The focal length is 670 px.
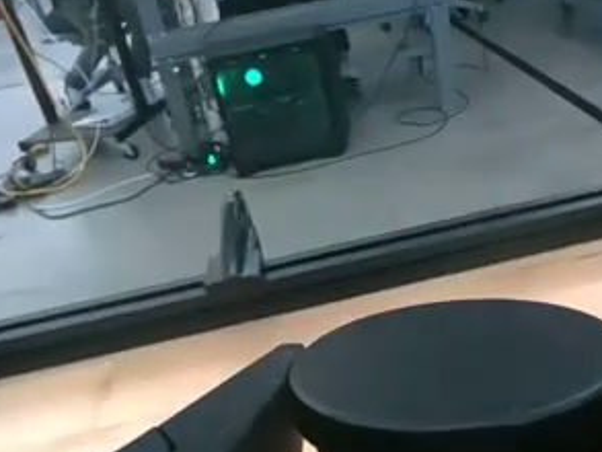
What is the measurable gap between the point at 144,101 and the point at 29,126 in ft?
3.632

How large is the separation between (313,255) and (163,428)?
0.822 ft

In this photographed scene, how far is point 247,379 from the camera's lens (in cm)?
9.0

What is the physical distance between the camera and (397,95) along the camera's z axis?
3.311 m

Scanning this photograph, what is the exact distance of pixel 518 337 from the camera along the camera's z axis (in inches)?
3.70

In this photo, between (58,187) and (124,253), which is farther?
(58,187)

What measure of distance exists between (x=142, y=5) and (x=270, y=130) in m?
0.713

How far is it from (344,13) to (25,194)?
1664 mm

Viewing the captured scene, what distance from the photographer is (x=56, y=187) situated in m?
3.225

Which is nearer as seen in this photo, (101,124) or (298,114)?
(298,114)

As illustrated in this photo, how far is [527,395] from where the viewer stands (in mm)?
78

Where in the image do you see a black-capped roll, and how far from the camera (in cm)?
(461,413), 7.6 cm

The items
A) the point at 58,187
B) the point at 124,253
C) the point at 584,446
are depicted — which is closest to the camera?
the point at 584,446

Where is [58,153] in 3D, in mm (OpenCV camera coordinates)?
(-1199, -362, 3537)

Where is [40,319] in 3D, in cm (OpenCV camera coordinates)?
(-11.9, 4.4, 32.4)

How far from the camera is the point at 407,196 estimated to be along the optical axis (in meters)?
2.308

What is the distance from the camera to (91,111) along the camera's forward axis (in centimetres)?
372.2

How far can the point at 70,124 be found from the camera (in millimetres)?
3695
